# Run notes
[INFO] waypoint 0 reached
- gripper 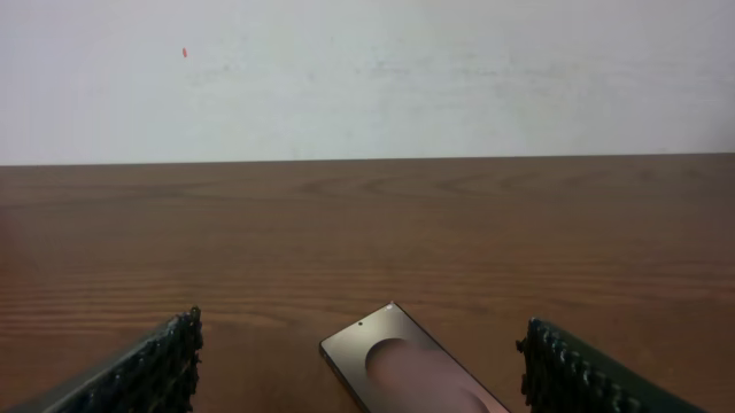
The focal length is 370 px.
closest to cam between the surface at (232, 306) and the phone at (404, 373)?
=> the phone at (404, 373)
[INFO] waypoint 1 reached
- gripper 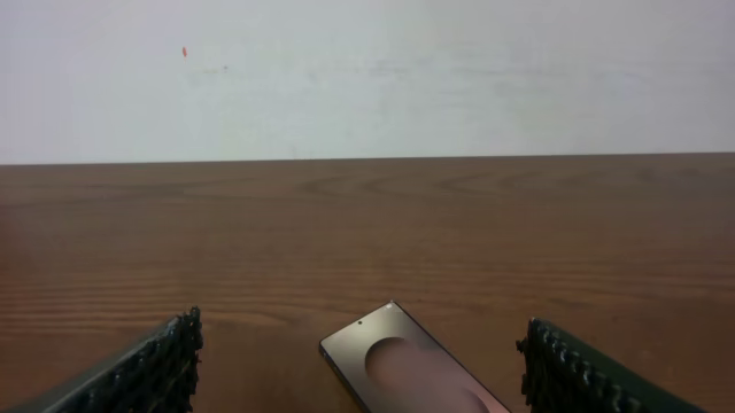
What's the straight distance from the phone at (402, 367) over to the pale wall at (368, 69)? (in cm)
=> 43.2 cm
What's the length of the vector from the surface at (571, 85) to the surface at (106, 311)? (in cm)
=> 69.1 cm
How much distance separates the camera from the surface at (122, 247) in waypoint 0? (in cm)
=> 40.4 cm
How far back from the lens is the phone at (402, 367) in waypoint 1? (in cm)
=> 27.4 cm
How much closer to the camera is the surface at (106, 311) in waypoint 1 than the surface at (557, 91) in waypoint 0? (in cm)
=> 28.4 cm
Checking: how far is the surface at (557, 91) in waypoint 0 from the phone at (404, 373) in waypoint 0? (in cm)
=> 53.7 cm
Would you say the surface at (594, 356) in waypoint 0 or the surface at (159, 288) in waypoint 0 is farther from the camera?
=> the surface at (159, 288) in waypoint 0
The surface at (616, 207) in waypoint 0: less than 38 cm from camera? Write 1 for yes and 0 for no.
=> 0
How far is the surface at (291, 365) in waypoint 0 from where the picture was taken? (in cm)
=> 28.2 cm
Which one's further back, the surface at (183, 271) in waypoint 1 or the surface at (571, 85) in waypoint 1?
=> the surface at (571, 85) in waypoint 1
